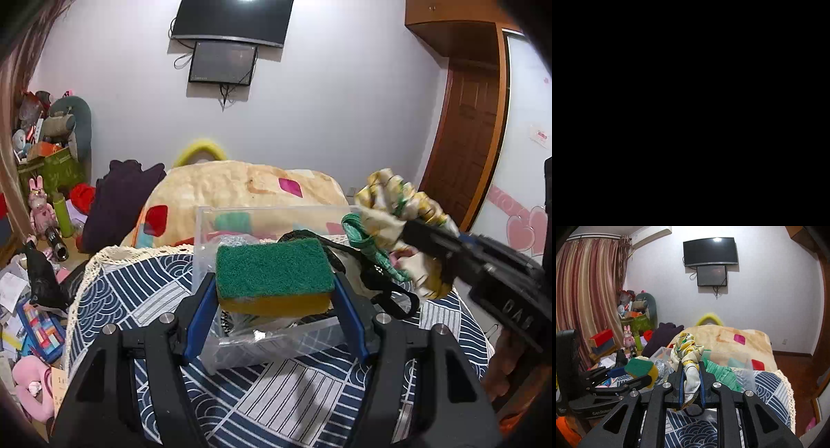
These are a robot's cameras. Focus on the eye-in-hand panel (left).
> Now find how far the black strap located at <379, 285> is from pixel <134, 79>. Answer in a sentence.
distance from pixel <134, 79> to the black strap located at <379, 285> is roughly 1.62 meters
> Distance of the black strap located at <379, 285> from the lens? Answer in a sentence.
The black strap located at <379, 285> lies at roughly 0.16 meters from the camera.
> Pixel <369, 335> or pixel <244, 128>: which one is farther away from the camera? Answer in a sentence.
Comparing how far pixel <369, 335> and pixel <244, 128> are from the camera, the farther is pixel <244, 128>.
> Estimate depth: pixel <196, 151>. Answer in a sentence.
Pixel <196, 151> lies at roughly 1.31 meters from the camera.
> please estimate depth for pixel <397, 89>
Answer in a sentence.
The camera sees pixel <397, 89> at a depth of 1.36 meters.
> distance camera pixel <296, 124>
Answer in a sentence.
Pixel <296, 124> is at a depth of 1.40 meters.
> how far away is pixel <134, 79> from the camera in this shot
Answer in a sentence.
In camera coordinates, pixel <134, 79> has a depth of 0.91 meters.
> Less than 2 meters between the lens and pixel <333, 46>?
Yes.
